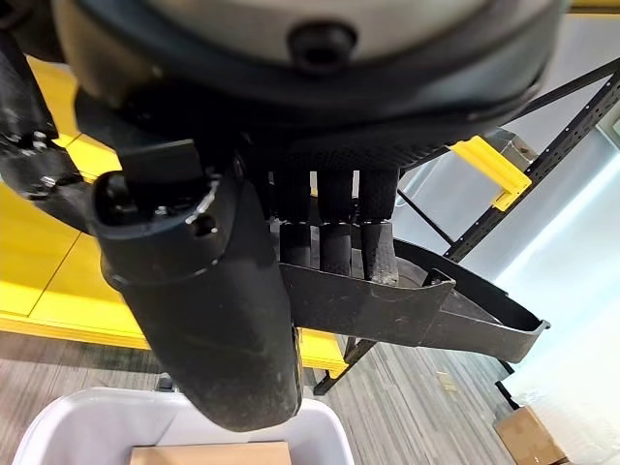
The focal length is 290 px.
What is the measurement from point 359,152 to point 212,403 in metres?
0.07

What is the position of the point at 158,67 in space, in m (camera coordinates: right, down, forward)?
(-0.022, -0.026, 0.043)

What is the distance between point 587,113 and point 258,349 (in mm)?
885

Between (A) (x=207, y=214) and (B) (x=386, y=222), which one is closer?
(A) (x=207, y=214)

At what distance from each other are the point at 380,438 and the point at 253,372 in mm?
1212

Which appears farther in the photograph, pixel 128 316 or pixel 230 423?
pixel 128 316

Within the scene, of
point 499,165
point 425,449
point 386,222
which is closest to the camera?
point 386,222

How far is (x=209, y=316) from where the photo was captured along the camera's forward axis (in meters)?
0.06

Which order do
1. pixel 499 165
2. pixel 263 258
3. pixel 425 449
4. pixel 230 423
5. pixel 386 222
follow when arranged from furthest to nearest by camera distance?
pixel 425 449 → pixel 499 165 → pixel 386 222 → pixel 230 423 → pixel 263 258

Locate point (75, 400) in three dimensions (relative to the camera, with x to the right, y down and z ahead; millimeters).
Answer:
(-273, 183, 331)

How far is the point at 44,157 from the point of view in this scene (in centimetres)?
13.9

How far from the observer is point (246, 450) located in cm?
46.1

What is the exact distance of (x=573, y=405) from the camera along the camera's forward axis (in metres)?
1.34

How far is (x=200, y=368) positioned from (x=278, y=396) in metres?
0.03

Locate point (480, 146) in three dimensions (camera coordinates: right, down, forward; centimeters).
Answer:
(36.1, -20.2, 61.5)

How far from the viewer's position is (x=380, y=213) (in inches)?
4.32

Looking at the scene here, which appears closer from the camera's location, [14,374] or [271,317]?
[271,317]

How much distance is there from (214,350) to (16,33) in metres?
0.17

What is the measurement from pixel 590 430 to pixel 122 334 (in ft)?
6.03

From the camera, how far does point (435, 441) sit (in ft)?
3.82

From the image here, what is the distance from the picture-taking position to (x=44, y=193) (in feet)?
0.46

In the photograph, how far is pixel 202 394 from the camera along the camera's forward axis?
0.07 meters

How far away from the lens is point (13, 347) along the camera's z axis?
0.70 m
